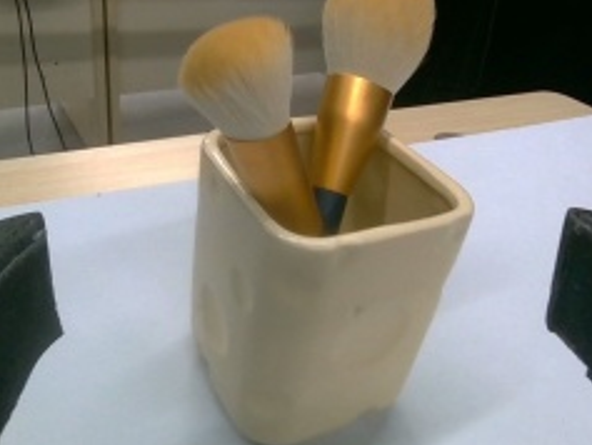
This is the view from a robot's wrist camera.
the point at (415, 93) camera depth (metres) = 1.5
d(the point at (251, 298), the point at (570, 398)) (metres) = 0.2
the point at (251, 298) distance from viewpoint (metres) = 0.2
